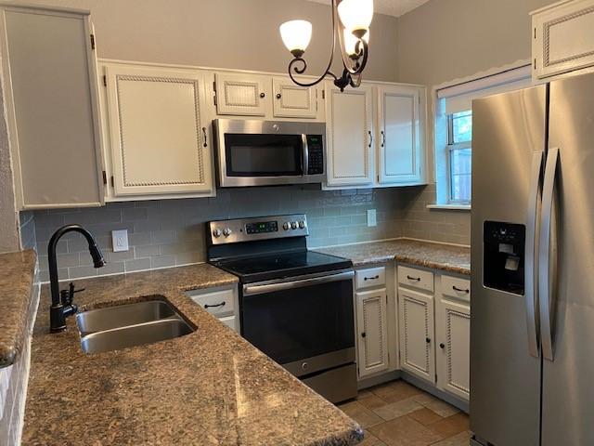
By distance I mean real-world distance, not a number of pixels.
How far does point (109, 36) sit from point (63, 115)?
93 cm

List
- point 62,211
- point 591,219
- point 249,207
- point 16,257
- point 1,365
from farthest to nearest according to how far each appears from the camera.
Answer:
point 249,207 → point 62,211 → point 591,219 → point 16,257 → point 1,365

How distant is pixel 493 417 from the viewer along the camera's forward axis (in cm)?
206

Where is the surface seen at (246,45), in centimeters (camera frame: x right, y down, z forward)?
(-34, -121, 299)

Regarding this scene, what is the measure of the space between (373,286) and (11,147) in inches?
83.5

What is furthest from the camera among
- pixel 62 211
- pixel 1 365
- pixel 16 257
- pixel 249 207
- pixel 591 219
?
pixel 249 207

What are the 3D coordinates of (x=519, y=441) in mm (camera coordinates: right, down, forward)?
(982, 966, 1946)

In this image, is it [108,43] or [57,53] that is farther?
[108,43]

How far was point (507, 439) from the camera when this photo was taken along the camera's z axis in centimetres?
200

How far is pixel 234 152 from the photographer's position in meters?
2.59

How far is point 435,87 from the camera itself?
3.26 metres

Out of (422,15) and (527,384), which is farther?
(422,15)

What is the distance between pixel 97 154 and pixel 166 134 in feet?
1.74

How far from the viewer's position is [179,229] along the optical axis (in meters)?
2.83

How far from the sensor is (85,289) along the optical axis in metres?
2.30

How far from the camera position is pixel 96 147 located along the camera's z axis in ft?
6.57

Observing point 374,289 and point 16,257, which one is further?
point 374,289

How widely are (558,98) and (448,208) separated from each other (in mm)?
1575

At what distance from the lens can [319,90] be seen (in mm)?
2891

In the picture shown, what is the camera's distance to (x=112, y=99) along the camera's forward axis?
234 cm

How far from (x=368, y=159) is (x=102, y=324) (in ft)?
6.48

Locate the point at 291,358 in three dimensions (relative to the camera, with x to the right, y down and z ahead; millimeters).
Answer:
(-30, 787, 2568)

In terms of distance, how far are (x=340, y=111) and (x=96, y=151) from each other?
1593 millimetres
